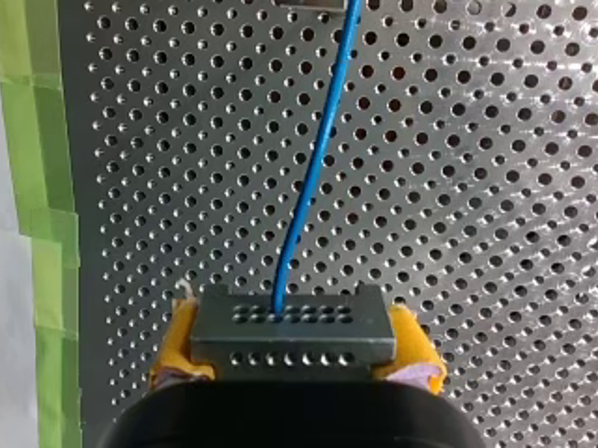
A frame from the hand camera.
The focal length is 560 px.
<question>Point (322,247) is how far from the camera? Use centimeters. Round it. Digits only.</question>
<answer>41</answer>
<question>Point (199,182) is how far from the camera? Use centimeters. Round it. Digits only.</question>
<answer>41</answer>
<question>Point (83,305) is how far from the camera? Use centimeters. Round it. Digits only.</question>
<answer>46</answer>
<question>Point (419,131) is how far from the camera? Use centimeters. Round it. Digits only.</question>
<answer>37</answer>
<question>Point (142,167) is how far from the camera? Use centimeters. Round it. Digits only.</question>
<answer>41</answer>
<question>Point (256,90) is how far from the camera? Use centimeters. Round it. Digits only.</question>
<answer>38</answer>
